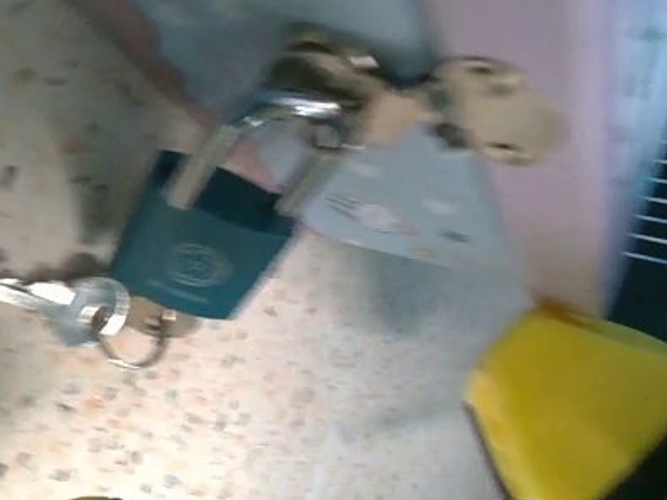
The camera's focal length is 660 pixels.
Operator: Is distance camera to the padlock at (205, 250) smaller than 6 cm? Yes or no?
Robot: No.
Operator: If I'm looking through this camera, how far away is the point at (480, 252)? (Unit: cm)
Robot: 14.2 cm.
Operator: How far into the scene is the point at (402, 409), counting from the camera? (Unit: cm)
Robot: 27.9 cm.
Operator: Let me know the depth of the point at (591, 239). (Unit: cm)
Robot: 11.2 cm.
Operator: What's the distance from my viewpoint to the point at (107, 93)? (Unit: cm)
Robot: 10.7 cm.
